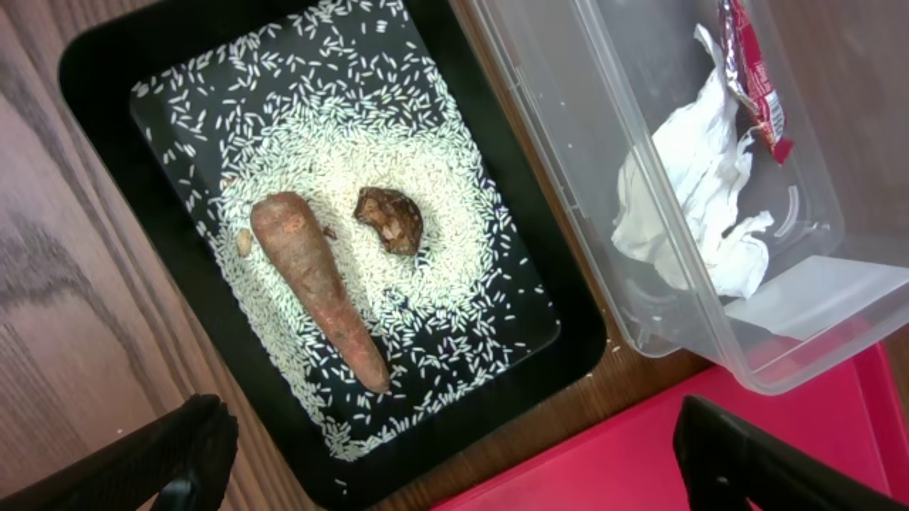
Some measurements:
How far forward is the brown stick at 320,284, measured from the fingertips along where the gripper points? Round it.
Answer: 6 in
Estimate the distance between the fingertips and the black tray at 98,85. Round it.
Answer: 10 in
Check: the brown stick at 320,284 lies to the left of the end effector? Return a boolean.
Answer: True
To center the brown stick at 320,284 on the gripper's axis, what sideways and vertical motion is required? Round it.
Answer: 3 in left, 2 in down
